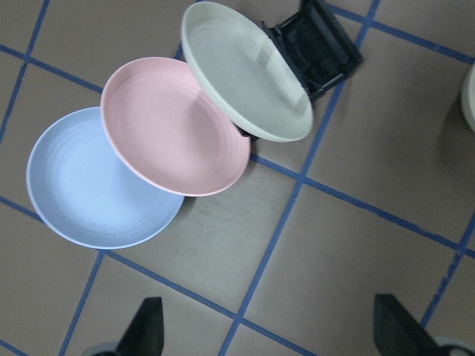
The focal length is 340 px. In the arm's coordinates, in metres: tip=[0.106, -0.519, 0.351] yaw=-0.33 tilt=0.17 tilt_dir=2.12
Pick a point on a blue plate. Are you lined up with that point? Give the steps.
Blue plate: pixel (86, 196)
Spot straight below the gripper: (280, 215)
Offset right in the picture ≈ -0.270 m
Offset up in the picture ≈ 0.035 m
Picture right, in the arm's axes = (cos(yaw), sin(yaw)) = (cos(-0.33), sin(-0.33)) = (0.946, -0.324)
Picture up, in the arm's axes = (-sin(yaw), cos(yaw)) = (0.324, 0.946)
Move = offset right · picture right + offset up · picture up = -0.270 · (0.946, -0.324) + 0.035 · (0.324, 0.946) = (-0.244, 0.121) m
Goal = tip + move = (0.106, -0.519) + (-0.244, 0.121) = (-0.138, -0.398) m
Length of the move = √((-0.244)² + 0.121²) = 0.272 m
Lined up (within 0.02 m)? 0.272 ≥ 0.02, so no
